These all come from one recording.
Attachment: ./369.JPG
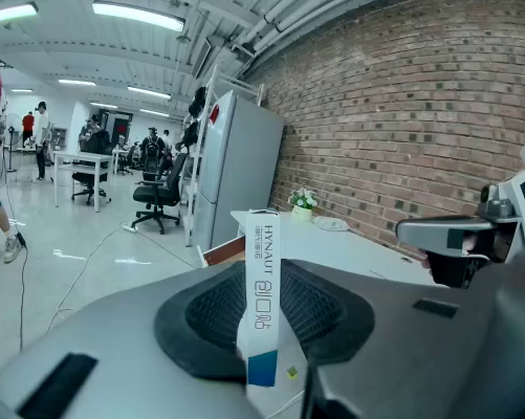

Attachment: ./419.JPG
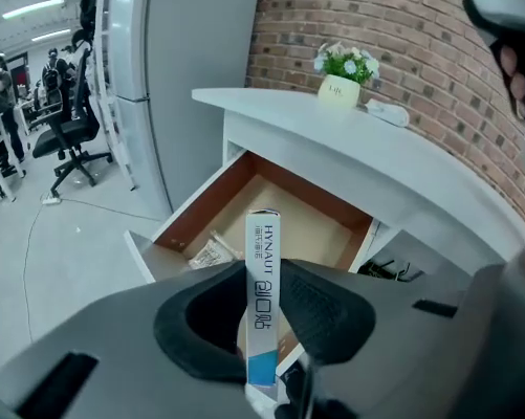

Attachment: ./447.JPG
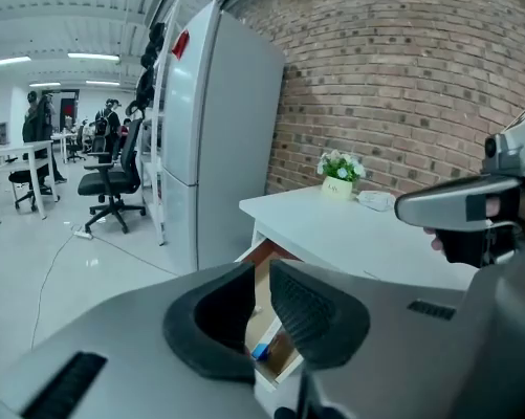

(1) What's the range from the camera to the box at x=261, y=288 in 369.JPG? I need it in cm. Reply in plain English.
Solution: The distance between the lens and the box at x=261, y=288 in 369.JPG is 11.2 centimeters.
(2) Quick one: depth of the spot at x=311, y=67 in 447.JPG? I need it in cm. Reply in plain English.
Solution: The camera sees the spot at x=311, y=67 in 447.JPG at a depth of 69.2 centimeters.
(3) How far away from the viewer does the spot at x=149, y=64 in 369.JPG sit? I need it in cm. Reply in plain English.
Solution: From the lens, the spot at x=149, y=64 in 369.JPG is about 182.2 centimeters away.
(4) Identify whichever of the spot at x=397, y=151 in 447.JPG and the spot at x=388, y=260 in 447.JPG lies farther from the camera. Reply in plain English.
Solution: When the spot at x=397, y=151 in 447.JPG and the spot at x=388, y=260 in 447.JPG are compared by camera distance, the farther is the spot at x=397, y=151 in 447.JPG.
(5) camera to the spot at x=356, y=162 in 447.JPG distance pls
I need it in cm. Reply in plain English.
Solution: The estimated depth of the spot at x=356, y=162 in 447.JPG from the camera is 51.8 centimeters.
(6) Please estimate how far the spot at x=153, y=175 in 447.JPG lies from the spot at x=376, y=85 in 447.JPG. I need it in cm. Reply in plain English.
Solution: The real-world distance between the spot at x=153, y=175 in 447.JPG and the spot at x=376, y=85 in 447.JPG is approximately 142.9 centimeters.
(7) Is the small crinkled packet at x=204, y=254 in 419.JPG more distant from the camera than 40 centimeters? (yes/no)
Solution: No
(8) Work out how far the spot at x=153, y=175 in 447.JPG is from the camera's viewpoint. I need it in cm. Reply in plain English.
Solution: The z-distance from the camera to the spot at x=153, y=175 in 447.JPG is 94.6 centimeters.
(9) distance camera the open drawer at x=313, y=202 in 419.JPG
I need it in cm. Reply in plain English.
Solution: By my estimate, the open drawer at x=313, y=202 in 419.JPG is 35.7 centimeters from the camera.
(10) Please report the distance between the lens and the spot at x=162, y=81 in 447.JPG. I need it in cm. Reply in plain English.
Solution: The camera's distance to the spot at x=162, y=81 in 447.JPG comes out to 71.5 centimeters.
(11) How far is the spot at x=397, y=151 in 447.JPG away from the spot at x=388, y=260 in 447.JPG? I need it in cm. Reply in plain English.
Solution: A straight line from the spot at x=397, y=151 in 447.JPG to the spot at x=388, y=260 in 447.JPG would be 57.0 centimeters long.
